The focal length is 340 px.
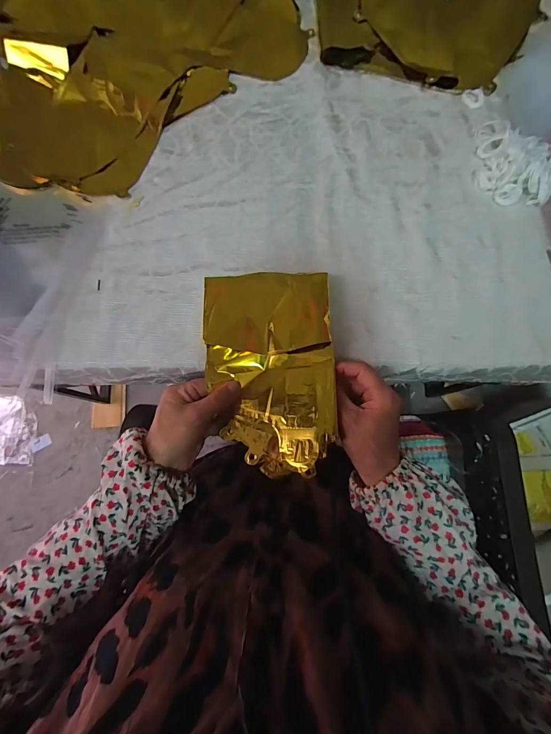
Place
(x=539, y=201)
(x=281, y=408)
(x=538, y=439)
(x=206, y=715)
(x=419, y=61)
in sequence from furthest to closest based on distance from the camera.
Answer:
(x=538, y=439) → (x=419, y=61) → (x=539, y=201) → (x=281, y=408) → (x=206, y=715)

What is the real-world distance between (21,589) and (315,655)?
10.27 inches

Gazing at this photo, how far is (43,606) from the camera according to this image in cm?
29.4

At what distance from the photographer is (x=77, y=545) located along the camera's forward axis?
30.6cm

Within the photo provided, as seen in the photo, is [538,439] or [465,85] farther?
[538,439]

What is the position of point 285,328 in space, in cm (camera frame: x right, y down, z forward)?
(1.1, -4.1, 35.8)

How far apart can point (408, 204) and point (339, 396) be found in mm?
267

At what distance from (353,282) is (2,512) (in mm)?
1239

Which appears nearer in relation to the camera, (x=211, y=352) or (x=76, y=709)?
(x=76, y=709)

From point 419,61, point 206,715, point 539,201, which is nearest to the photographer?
point 206,715

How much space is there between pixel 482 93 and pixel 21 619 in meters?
0.772

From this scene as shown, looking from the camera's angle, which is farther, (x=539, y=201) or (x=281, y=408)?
(x=539, y=201)

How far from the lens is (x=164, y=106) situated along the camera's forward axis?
45.1 centimetres

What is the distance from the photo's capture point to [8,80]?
1.485ft

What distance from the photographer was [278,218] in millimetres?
419

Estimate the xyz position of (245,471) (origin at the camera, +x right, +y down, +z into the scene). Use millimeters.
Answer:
(-37, 131, 424)

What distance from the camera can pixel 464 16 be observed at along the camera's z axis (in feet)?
1.562

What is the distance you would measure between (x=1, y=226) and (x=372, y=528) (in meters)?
0.540

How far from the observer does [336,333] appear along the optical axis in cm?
37.0

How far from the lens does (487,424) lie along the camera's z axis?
0.477 metres

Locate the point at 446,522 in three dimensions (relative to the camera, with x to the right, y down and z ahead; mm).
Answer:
(157, 143, 310)

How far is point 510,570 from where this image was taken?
419 millimetres

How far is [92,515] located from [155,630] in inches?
4.85
